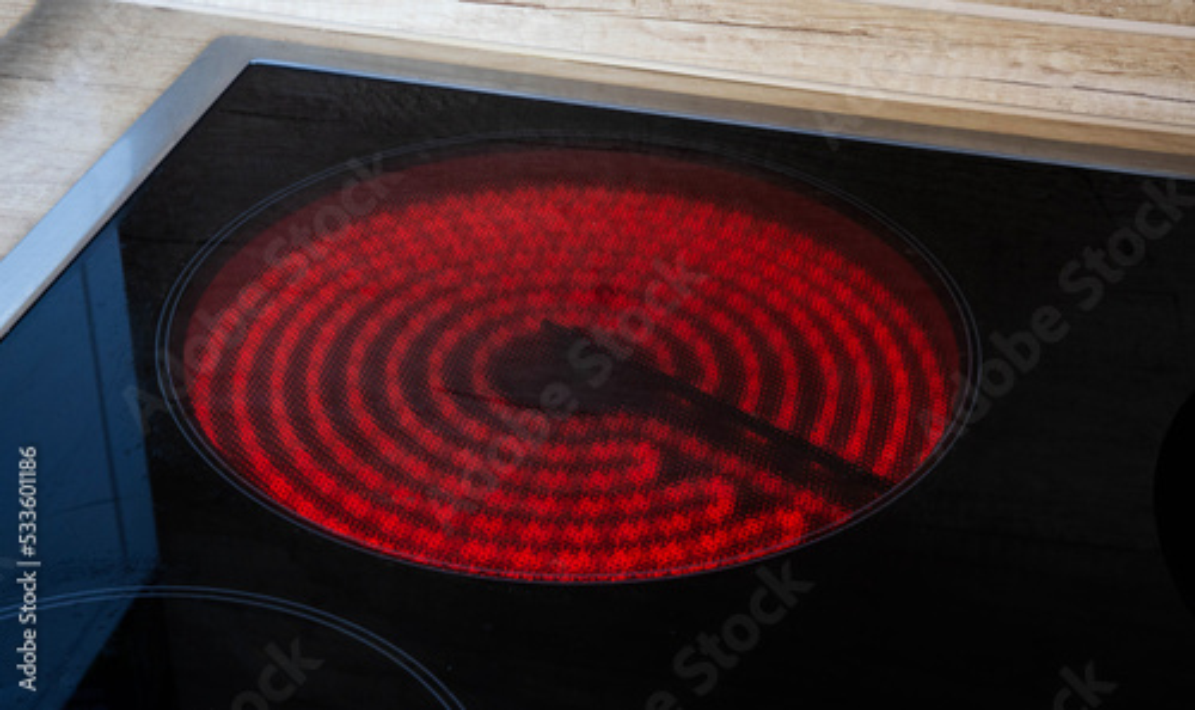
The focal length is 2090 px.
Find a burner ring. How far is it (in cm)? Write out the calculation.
Location: (584, 316)
Edges: (168, 359), (971, 359)
Size in the image = 971 − 168 = 803 px
Actual size ≈ 18.2 cm
Distance from the camera = focal length × actual size / size in the image = 2090 × 18.2 / 803 = 47.4 cm
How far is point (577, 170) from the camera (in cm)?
53.7
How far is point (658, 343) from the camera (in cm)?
48.3
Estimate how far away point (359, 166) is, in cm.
53.6
